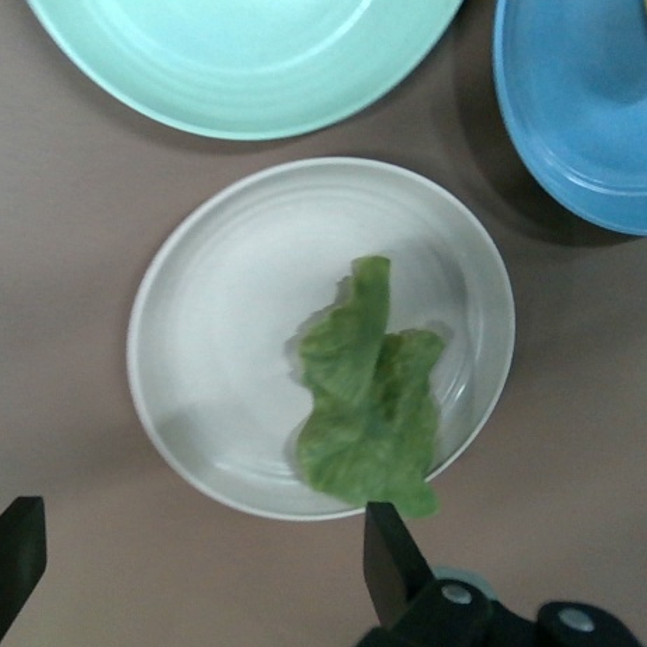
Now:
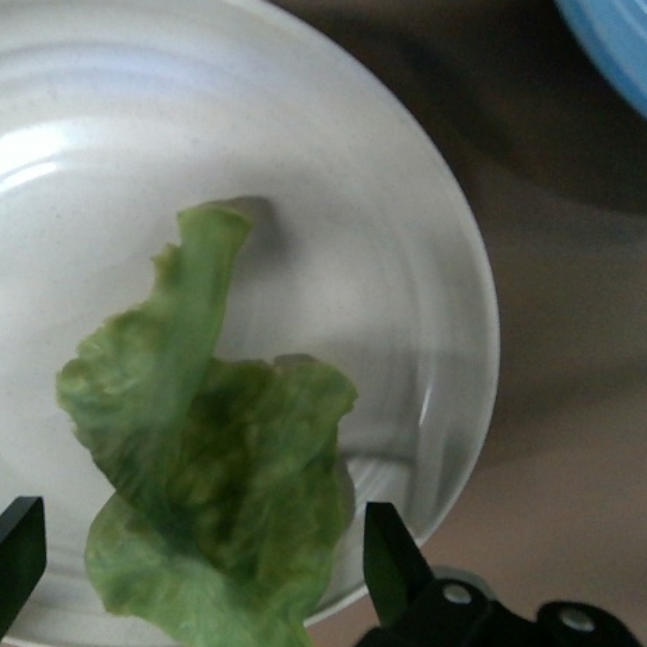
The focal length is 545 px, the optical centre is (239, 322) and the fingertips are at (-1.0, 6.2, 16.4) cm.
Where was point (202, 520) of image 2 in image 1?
[380, 410]
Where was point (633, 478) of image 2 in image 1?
[588, 389]
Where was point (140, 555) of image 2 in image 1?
[343, 438]
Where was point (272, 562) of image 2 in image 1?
[411, 437]
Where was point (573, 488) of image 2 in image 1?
[556, 398]
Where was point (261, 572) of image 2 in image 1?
[407, 440]
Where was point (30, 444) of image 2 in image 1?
[260, 393]
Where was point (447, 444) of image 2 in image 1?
[490, 368]
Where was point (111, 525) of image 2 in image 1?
[319, 428]
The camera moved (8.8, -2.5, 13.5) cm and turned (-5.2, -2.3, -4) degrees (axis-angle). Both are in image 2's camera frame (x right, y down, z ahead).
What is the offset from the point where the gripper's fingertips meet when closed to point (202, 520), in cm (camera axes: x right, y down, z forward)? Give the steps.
In image 1: (380, 410)
Lens distortion: small
Without the rotation = (380, 410) rotated by (5.2, 2.3, 4) degrees = (397, 371)
Shift in x = 397 - 202 = 195 px
Pixels from centre = 397 - 239 = 158 px
Depth = (focal length * move right - pixels from centre * move ahead) / shift = (545 * 8.8 - 158 * 13.5) / 195 = (4796 - 2133) / 195 = 2663 / 195 = 13.7 cm
Right of the camera = (x - centre x) * depth / focal length = (202 - 239) * 13.7 / 545 = -0.9 cm
Down from the camera = (y - centre y) * depth / focal length = (520 - 322) * 13.7 / 545 = 5.0 cm
Offset = (right, down, depth) - fingertips = (-0.9, 5.0, 13.7) - (-1.0, 6.2, 16.4) = (0.1, -1.2, -2.7) cm
Is that point where the fingertips would close? maybe
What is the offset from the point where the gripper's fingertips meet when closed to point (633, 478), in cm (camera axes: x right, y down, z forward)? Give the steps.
In image 1: (588, 389)
Lens distortion: small
Without the rotation = (588, 389) rotated by (5.2, 2.3, 4) degrees = (612, 366)
Shift in y = 366 - 478 = -112 px
Pixels from centre = 366 - 322 = 44 px
Depth = (focal length * move down - pixels from centre * move ahead) / shift = (545 * (-2.5) - 44 * 13.5) / (-112) = (-1362.5 - 594) / (-112) = -1956.5 / (-112) = 17.5 cm
Right of the camera = (x - centre x) * depth / focal length = (633 - 239) * 17.5 / 545 = 12.7 cm
Down from the camera = (y - centre y) * depth / focal length = (478 - 322) * 17.5 / 545 = 5.0 cm
Offset = (right, down, depth) - fingertips = (12.7, 5.0, 17.5) - (-1.0, 6.2, 16.4) = (13.7, -1.2, 1.1) cm
Is that point where the fingertips would close? no
